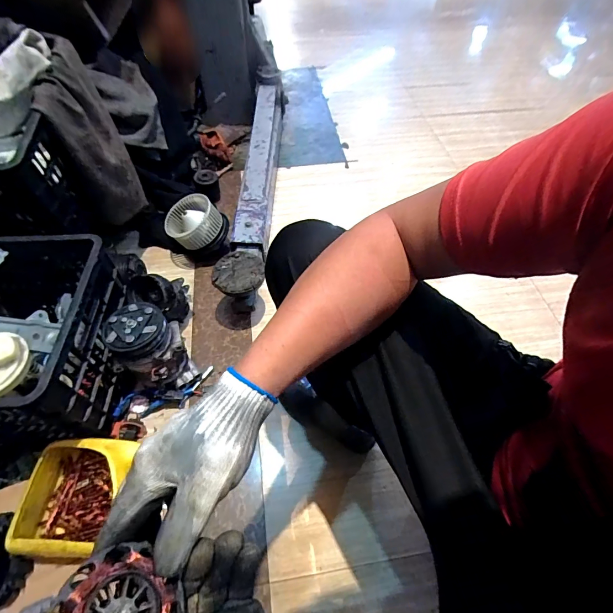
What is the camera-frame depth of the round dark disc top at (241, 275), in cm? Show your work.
Edges: (211, 272), (264, 272)
True size parallel to the image plane ≈ 12.8 cm
Size in the image = 264 - 211 = 53 px
Focal length ≈ 350 px
Depth = focal length * true size / size in the image = 350 * 12.8 / 53 = 84.5 cm
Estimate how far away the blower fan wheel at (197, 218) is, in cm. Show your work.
Edges: (167, 235), (209, 199)
True size parallel to the image plane ≈ 15.6 cm
Size in the image = sqrt((209 - 167)^2 + (235 - 199)^2) = 55 px
Depth = focal length * true size / size in the image = 350 * 15.6 / 55 = 99.3 cm
